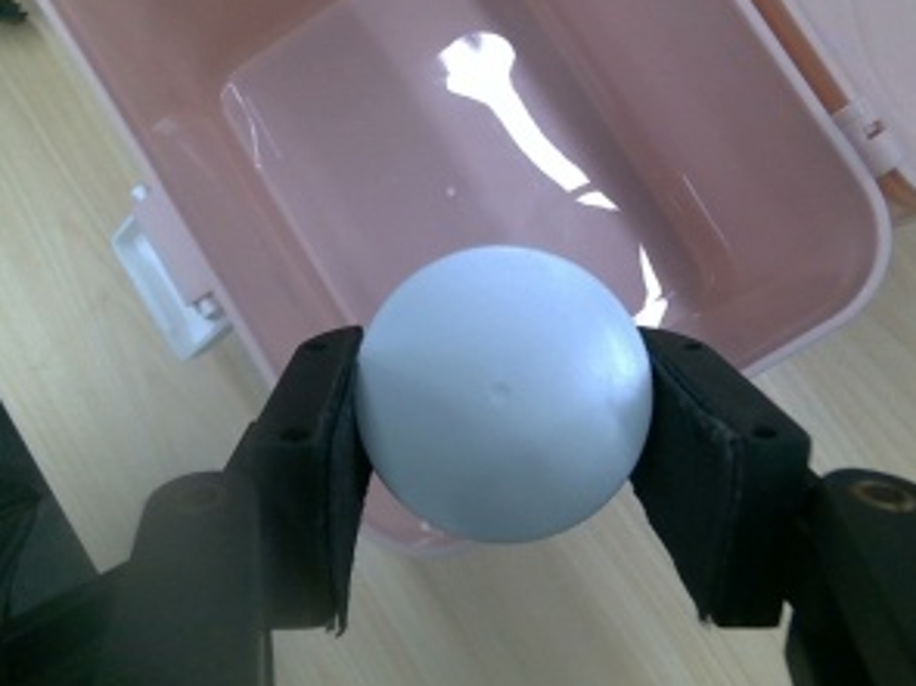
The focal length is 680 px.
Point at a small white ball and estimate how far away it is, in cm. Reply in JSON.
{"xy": [504, 383], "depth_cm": 8.8}
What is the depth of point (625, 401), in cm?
8.9
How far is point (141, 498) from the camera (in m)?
0.314
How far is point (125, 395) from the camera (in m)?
0.314
